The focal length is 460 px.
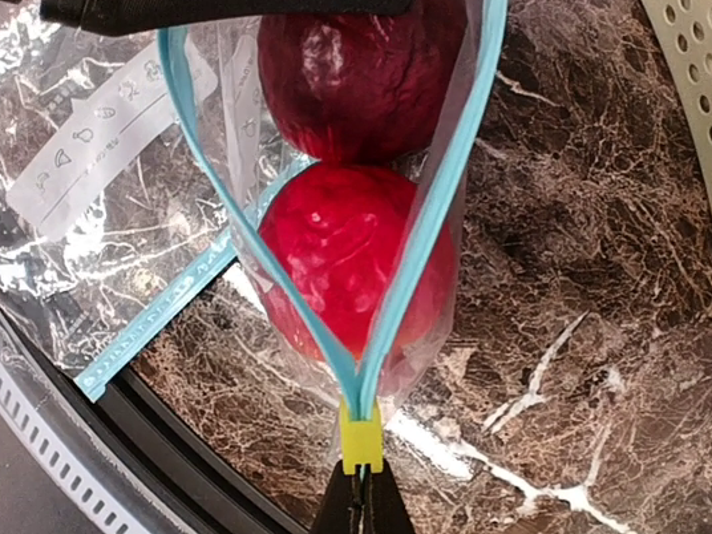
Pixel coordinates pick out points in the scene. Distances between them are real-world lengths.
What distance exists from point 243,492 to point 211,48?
0.229m

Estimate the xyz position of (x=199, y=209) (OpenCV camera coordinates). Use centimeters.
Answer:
(-7.6, -2.8, 21.1)

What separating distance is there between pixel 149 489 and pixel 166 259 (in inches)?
5.55

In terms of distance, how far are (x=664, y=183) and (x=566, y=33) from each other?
85 mm

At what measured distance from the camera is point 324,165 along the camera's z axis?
14.3 cm

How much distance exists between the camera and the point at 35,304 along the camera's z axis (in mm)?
231

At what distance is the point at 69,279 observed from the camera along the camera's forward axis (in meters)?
0.225

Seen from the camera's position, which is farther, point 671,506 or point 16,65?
point 16,65

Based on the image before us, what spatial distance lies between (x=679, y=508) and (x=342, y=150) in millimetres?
264

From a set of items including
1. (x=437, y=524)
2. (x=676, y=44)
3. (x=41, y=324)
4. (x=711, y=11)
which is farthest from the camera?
(x=41, y=324)

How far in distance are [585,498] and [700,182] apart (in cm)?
17.1

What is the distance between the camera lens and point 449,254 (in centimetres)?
14.9

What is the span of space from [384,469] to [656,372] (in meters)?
0.175

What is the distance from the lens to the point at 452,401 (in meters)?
0.203

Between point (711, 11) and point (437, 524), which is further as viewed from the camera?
point (437, 524)

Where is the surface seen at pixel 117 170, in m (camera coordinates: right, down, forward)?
(-0.126, -0.050, 0.215)

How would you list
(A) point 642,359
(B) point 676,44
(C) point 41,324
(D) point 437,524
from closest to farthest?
(B) point 676,44 < (A) point 642,359 < (D) point 437,524 < (C) point 41,324

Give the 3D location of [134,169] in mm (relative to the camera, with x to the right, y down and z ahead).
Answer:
(-115, -50, 214)

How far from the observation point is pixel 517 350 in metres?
0.197

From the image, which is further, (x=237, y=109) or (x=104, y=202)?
(x=104, y=202)

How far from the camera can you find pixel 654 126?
0.178m

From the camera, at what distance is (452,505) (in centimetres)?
20.8

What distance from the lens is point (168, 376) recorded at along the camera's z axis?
0.731 ft
